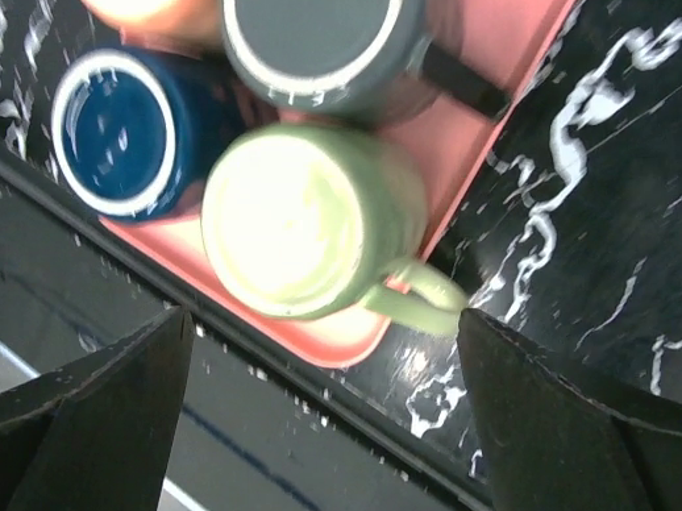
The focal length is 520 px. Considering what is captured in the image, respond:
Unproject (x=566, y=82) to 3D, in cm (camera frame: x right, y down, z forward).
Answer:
(10.6, -8.1, 24.1)

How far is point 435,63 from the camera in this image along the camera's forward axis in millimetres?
187

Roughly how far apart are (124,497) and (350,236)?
0.386ft

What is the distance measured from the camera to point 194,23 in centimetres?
21.6

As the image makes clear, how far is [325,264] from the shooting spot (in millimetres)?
199

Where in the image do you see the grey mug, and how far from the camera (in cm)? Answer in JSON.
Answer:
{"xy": [317, 4], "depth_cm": 18.4}

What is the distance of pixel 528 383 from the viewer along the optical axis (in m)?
0.095

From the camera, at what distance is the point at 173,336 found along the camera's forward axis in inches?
5.06

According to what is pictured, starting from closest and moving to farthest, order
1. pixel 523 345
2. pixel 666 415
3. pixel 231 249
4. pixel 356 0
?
pixel 666 415
pixel 523 345
pixel 356 0
pixel 231 249

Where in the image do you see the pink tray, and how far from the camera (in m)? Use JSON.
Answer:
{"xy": [522, 44], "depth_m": 0.241}

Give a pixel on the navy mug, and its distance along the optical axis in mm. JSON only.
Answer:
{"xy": [113, 129], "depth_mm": 229}

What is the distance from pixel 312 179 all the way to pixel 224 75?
0.089 meters

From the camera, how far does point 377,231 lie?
0.646 ft

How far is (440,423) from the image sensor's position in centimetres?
29.6

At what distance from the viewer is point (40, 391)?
84mm

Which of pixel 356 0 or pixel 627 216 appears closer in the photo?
pixel 356 0

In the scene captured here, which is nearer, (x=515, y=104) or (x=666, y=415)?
(x=666, y=415)

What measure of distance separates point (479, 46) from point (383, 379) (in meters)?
0.186

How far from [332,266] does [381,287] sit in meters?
0.024

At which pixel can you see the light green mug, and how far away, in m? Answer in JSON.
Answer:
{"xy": [298, 221], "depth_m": 0.200}

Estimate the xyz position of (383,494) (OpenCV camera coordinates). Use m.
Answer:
(0.026, 0.145, 0.315)
